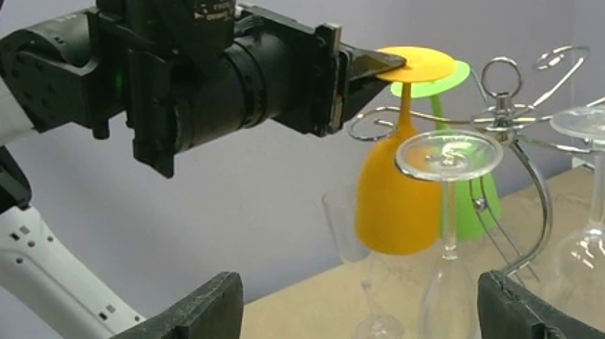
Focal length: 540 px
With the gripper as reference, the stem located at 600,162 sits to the right.
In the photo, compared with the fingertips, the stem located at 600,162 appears higher.
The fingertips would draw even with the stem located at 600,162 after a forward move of 169 millimetres.
